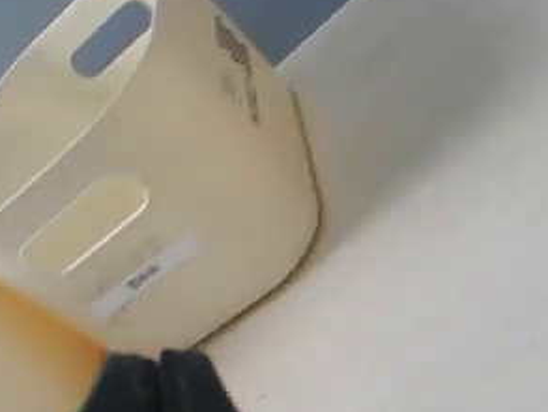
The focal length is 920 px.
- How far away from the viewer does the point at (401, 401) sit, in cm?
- That's 39.0 centimeters.
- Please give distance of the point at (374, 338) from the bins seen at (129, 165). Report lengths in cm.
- About 13.8 centimeters.
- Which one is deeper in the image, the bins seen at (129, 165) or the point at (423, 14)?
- The point at (423, 14) is deeper.
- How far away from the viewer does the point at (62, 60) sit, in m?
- Its depth is about 0.654 meters.
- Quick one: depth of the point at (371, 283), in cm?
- Somewhere near 45.1 centimeters.
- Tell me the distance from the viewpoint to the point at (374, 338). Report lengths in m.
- That's 0.425 meters.
